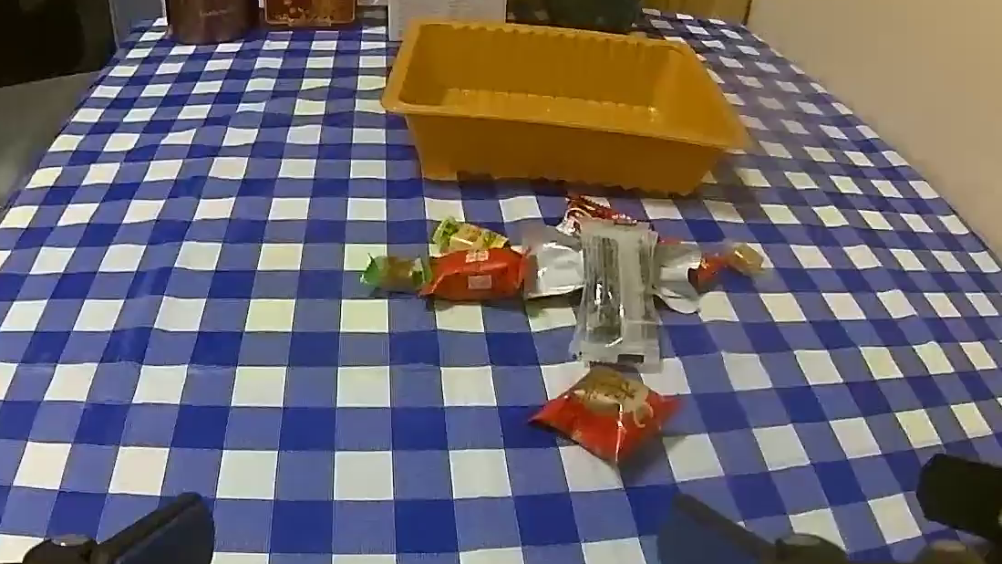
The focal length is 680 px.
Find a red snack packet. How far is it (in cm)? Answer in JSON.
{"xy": [609, 412], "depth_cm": 31.1}
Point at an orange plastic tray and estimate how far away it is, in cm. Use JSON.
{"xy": [508, 129], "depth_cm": 46.6}
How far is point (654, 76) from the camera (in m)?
0.60
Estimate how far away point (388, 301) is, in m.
0.40
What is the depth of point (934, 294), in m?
0.43
